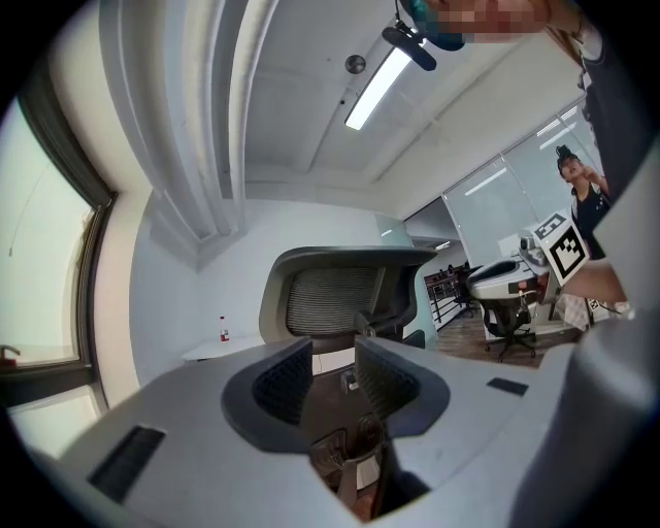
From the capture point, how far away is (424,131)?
216.8cm

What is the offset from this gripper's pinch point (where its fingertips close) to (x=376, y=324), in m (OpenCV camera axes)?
(0.056, 0.039, 0.105)

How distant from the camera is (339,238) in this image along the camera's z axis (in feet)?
7.287

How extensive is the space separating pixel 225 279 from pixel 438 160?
11.934ft

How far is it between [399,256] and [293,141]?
262.3 cm

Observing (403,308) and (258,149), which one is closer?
(403,308)

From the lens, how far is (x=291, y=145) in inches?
80.17

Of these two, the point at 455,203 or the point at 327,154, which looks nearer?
the point at 455,203

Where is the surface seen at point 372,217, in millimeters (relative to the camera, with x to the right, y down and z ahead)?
(713, -804, 2691)

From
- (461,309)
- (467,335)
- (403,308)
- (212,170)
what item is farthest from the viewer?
(461,309)

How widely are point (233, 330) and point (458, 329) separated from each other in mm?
3802

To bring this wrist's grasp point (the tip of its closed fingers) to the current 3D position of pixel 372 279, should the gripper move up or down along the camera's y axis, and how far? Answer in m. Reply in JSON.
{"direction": "up", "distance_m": 0.028}

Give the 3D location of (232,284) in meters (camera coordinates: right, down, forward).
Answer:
(-1.062, 0.238, 1.470)

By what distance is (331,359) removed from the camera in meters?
1.382

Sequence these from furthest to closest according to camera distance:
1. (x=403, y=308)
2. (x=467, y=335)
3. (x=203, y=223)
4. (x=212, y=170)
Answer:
(x=467, y=335) > (x=203, y=223) > (x=212, y=170) > (x=403, y=308)

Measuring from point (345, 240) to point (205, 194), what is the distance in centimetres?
176.3

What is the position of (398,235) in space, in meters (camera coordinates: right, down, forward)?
(1.249, -0.498, 2.821)

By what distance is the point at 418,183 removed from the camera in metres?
2.569

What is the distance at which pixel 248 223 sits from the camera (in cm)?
174.9

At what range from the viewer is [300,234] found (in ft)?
6.509

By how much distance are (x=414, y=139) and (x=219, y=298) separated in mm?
4014

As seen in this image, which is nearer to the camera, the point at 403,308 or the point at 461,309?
the point at 403,308

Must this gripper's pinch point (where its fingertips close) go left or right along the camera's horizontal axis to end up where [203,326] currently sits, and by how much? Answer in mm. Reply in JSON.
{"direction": "left", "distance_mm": 1286}

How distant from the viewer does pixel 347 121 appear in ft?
4.361

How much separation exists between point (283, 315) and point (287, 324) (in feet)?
0.053

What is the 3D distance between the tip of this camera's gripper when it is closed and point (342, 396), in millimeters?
241

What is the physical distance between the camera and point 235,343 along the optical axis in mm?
1066
